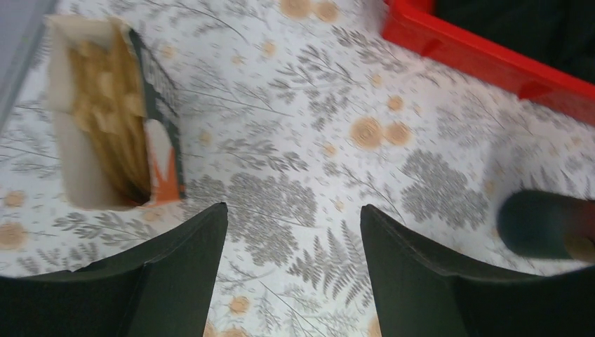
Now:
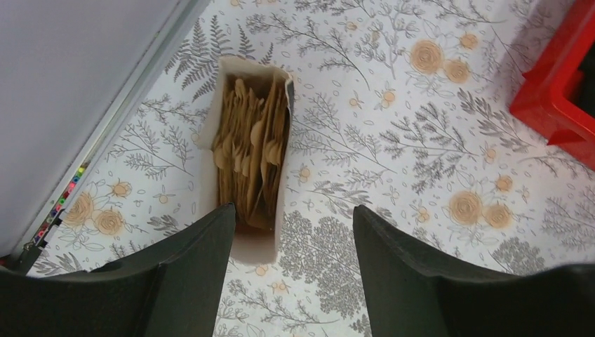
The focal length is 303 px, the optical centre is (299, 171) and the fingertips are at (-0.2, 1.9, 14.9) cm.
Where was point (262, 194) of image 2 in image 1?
[141, 150]
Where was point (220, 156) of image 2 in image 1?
[82, 118]
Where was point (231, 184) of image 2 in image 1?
[109, 150]
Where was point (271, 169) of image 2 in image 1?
[138, 120]
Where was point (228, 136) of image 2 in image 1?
[84, 97]
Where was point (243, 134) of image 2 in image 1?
[98, 91]
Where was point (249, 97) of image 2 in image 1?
[95, 55]
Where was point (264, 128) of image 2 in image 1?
[117, 81]
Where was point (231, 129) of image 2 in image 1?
[85, 89]
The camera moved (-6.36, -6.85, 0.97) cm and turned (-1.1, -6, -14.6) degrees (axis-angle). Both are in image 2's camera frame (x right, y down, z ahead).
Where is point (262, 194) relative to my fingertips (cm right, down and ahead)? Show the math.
Same point in image 1: (141, 150)
Lens distortion: small
With the camera's turn undone = (141, 150) rotated by (1.1, 6, 14.6) degrees = (189, 112)
Parallax in y = 112 - 194 = -82 px
Pixels from centre = 112 - 171 = -59 px
Depth = (focal length × move down - pixels from centre × move ahead) / parallax = (303 × (-6.85) - (-59) × 0.97) / (-82) = (-2075.55 - (-57.23)) / (-82) = -2018.32 / (-82) = 24.6 cm
Right of the camera = (x - centre x) × depth / focal length = (262 - 299) × 24.6 / 303 = -3.0 cm
Down from the camera = (y - centre y) × depth / focal length = (194 - 171) × 24.6 / 303 = 1.9 cm
Offset = (right, down, depth) - fingertips = (-3.0, 1.9, 24.6) - (-0.2, 1.9, 14.9) = (-2.8, 0.0, 9.7) cm
Between the fingers? no
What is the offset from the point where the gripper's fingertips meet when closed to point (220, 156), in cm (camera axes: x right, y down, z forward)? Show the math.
Same point in image 1: (82, 118)
Lens distortion: small
With the camera's turn undone = (82, 118) rotated by (1.1, 6, 14.6) degrees = (145, 69)
Parallax in y = 69 - 156 = -87 px
Pixels from centre = 69 - 171 = -102 px
Depth = (focal length × move down - pixels from centre × move ahead) / parallax = (303 × (-6.85) - (-102) × 0.97) / (-87) = (-2075.55 - (-98.94)) / (-87) = -1976.61 / (-87) = 22.7 cm
Right of the camera = (x - centre x) × depth / focal length = (220 - 299) × 22.7 / 303 = -5.9 cm
Down from the camera = (y - centre y) × depth / focal length = (156 - 171) × 22.7 / 303 = -1.1 cm
Offset = (right, down, depth) - fingertips = (-5.9, -1.1, 22.7) - (-0.2, 1.9, 14.9) = (-5.7, -3.0, 7.8) cm
Between the fingers? no
